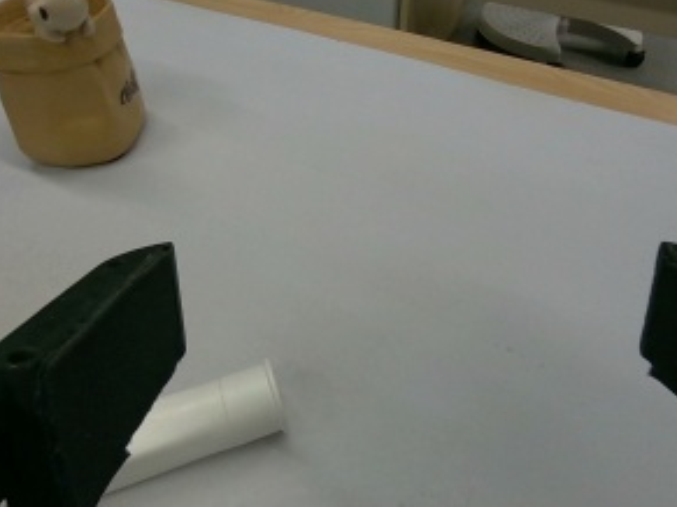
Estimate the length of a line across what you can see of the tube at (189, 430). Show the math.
Physical span ≈ 2.4 cm
Endpoints: (176, 393), (200, 458)
Apparent span = √((200 - 176)² + (458 - 393)²) = 69 px
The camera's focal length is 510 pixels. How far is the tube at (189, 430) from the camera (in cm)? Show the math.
Distance = focal length × physical span / apparent span = 510 × 2.4 / 69 = 17.7 cm
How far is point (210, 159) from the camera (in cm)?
30.6
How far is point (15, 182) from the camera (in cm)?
28.4
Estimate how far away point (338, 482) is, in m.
0.17
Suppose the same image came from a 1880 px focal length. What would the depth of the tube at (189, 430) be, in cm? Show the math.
Distance = focal length × physical span / apparent span = 1880 × 2.4 / 69 = 65.4 cm
